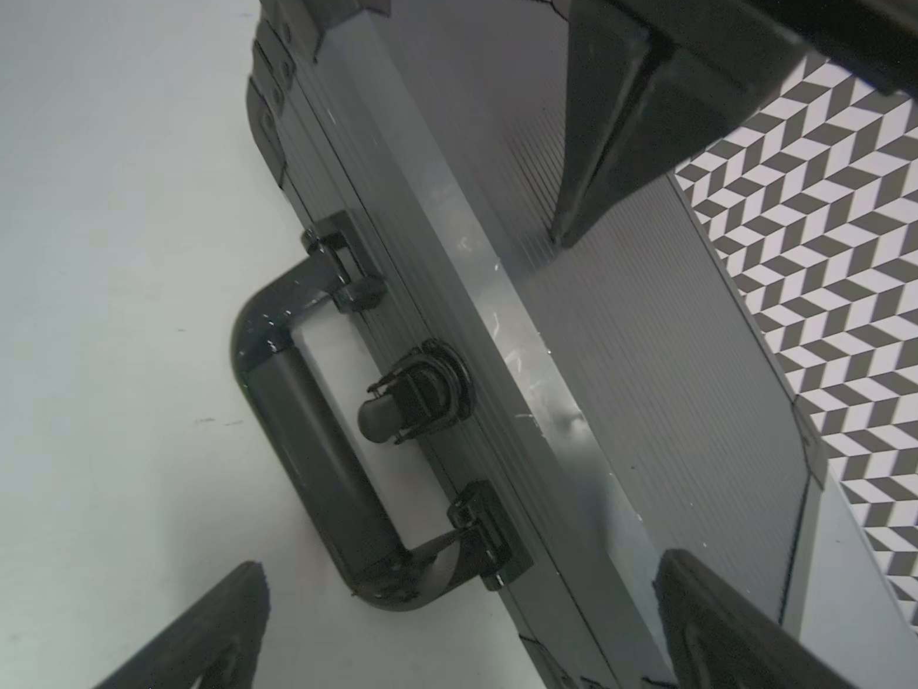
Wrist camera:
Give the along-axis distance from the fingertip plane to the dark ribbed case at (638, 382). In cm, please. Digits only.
8.1
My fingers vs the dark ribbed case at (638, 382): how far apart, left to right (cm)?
right by 8.7
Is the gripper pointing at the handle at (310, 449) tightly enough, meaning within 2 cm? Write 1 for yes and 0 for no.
0
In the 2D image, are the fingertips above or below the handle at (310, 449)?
below
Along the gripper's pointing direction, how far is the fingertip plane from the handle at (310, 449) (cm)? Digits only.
5.8
